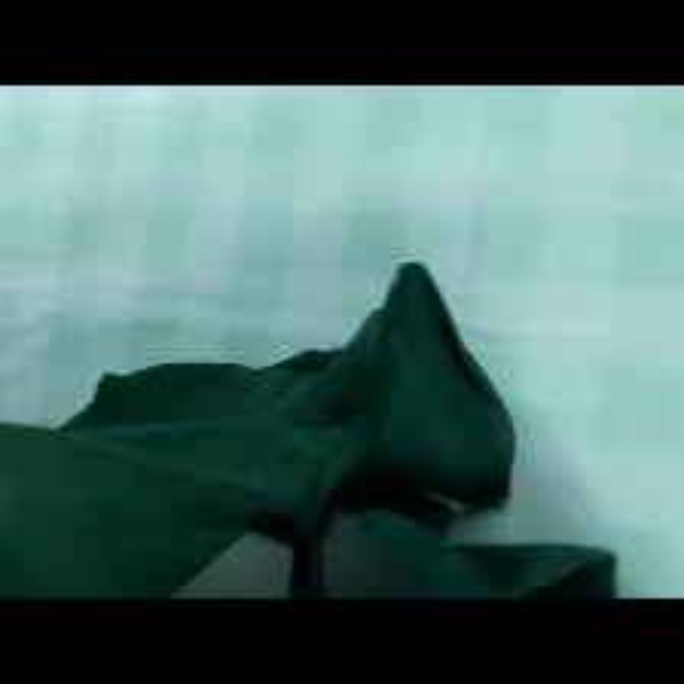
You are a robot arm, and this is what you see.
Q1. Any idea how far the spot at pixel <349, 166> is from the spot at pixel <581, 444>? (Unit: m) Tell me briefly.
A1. Looks like 0.223 m.

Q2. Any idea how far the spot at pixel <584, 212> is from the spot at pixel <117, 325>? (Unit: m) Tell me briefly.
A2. Looks like 0.324 m.

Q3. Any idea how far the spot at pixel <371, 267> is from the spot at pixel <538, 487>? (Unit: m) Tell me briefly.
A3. Looks like 0.164 m.

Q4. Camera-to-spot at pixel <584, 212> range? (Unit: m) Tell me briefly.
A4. 0.388 m from the camera.

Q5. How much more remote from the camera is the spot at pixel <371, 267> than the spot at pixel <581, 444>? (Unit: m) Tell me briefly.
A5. It's 0.061 m farther away.

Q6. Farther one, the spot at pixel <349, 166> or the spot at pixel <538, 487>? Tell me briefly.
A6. That would be the spot at pixel <349, 166>.

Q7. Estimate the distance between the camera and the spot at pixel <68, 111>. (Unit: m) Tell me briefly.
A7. Close to 0.559 m.

